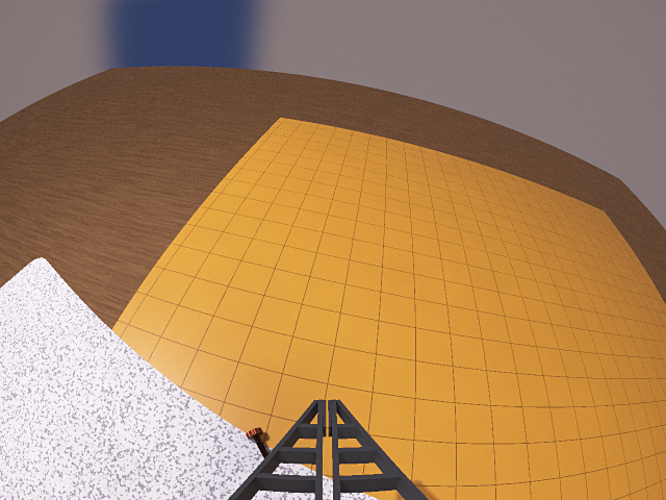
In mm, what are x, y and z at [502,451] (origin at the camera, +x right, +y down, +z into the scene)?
(139, 166, 201)

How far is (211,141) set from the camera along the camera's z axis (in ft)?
6.666

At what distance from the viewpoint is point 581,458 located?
19.0 centimetres

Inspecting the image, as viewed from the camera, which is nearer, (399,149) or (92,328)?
(92,328)

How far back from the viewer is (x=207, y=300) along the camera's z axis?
10.85 inches

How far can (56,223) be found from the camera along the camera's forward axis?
47.91 inches

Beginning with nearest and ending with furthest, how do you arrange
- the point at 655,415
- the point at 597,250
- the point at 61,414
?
the point at 61,414
the point at 655,415
the point at 597,250

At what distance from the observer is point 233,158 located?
1.873m

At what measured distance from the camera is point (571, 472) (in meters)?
0.181

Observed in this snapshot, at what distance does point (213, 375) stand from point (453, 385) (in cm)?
19.9

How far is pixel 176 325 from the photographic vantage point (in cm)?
25.0

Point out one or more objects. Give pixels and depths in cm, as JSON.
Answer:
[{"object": "bolt", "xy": [257, 440], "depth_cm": 18.7}]

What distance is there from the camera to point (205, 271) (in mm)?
300

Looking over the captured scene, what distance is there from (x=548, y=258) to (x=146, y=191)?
176.5 centimetres

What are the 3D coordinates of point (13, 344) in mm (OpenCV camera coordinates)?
(-304, 89, 185)

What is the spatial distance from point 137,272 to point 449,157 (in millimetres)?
1169

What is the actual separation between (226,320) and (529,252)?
41.6 centimetres

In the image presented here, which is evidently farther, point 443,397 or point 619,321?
point 619,321
